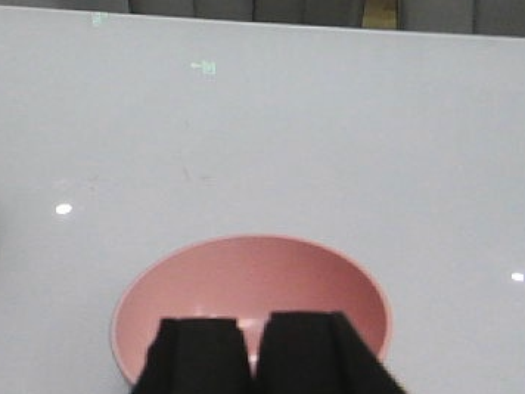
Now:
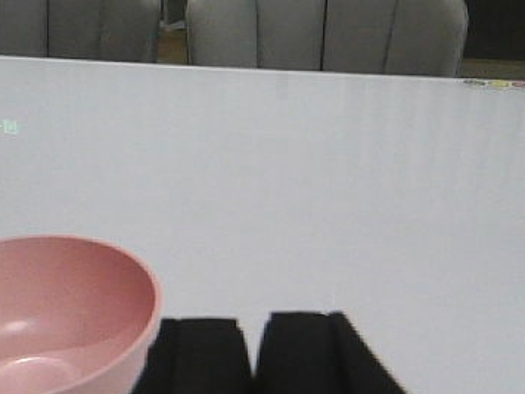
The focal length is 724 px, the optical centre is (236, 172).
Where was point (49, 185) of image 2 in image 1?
[264, 164]
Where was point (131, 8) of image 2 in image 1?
out of view
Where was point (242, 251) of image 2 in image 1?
[465, 254]
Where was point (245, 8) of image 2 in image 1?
out of view
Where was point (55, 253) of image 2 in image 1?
[279, 253]
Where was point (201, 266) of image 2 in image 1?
[420, 267]
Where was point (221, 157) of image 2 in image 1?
[440, 140]
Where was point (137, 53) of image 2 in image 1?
[344, 10]
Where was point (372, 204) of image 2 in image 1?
out of view
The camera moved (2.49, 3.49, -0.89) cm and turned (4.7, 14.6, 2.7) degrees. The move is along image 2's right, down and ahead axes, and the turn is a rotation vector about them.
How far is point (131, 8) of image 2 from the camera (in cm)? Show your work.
Same point in image 1: out of view, so can't triangulate
Depth by eye ≈ 127.3 cm
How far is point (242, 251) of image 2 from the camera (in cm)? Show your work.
Same point in image 1: (465, 254)
Lens distortion: small
With the camera's turn undone = (465, 254) rotated by (-4.7, -14.6, -2.7) degrees = (280, 304)
Shift in y = 304 − 251 = 53 px
Pixels from centre = 304 − 172 = 132 px
Depth = (focal length × move down − pixels from centre × move ahead) / shift = (724 × 3.49 − 132 × (-0.89)) / 53 = (2526.76 − (-117.48)) / 53 = 2644.24 / 53 = 49.9 cm
